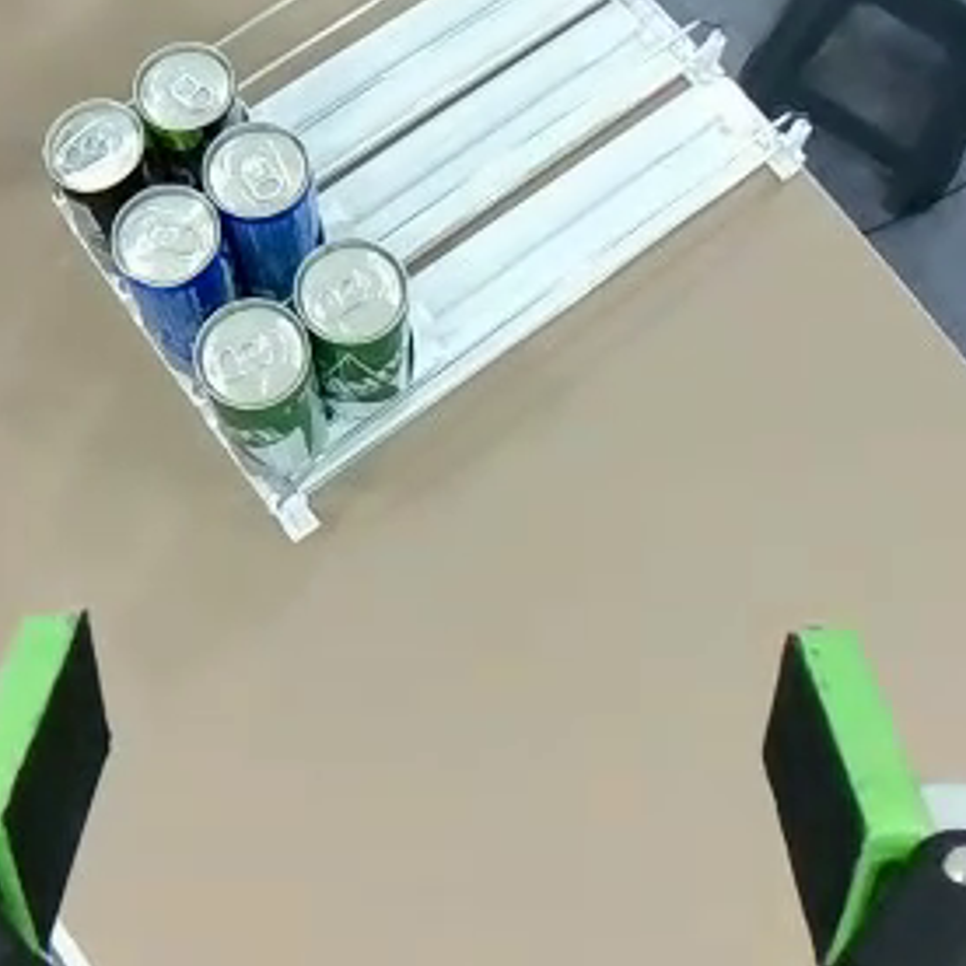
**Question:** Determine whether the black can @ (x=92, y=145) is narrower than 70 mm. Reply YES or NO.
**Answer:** YES

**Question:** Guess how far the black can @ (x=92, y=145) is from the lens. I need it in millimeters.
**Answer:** 611 mm

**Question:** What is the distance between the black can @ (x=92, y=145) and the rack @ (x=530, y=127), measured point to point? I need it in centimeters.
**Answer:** 26.9 cm

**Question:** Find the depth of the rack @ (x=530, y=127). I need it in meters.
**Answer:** 0.749 m

